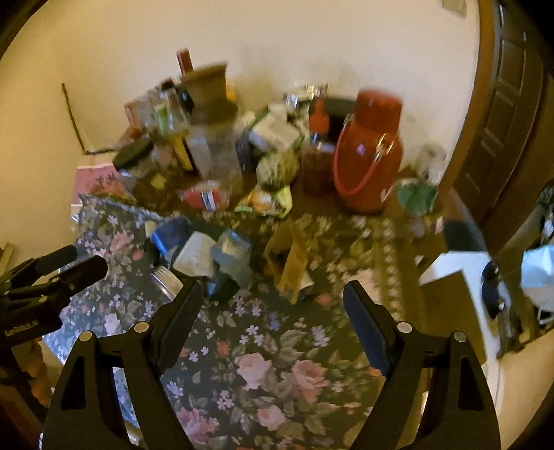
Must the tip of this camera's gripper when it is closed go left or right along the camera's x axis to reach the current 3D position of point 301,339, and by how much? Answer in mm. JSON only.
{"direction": "right", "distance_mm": 37}

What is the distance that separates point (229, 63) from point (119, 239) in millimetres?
524

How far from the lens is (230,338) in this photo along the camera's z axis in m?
0.250

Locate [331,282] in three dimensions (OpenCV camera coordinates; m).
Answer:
(0.084, 0.074, 0.279)

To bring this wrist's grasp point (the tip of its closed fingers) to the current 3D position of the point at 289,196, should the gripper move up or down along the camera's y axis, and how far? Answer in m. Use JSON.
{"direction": "up", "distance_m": 0.090}

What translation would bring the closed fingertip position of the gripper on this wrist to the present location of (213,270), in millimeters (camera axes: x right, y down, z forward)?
(-73, 16, 129)

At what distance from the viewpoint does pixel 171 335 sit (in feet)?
0.240

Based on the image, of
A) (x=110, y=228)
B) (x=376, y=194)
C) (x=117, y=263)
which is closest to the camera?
(x=376, y=194)

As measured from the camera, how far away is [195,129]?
1.040ft

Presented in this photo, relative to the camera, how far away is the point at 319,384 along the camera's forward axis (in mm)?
200

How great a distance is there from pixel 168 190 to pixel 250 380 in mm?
385

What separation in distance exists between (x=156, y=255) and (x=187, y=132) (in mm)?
259

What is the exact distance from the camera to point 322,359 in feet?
0.718

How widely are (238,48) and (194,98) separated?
29.2 cm

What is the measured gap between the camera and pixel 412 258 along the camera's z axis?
278mm

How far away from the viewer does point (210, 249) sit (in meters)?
0.276

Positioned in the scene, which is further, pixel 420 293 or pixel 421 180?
pixel 421 180

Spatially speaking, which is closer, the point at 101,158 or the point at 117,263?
the point at 117,263

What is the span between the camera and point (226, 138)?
0.332 m

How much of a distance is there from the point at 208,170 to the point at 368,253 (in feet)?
1.031

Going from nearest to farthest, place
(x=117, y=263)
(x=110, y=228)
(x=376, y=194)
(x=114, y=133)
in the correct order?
1. (x=376, y=194)
2. (x=117, y=263)
3. (x=110, y=228)
4. (x=114, y=133)

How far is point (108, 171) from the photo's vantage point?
437 millimetres

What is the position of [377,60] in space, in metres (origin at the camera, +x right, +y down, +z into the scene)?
(0.276, -0.434, 0.369)

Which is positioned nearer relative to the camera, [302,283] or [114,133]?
[302,283]

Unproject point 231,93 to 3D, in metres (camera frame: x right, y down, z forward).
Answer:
(-0.097, -0.334, 0.443)

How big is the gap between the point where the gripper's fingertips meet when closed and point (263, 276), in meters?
0.171

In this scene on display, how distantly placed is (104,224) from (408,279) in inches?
23.29
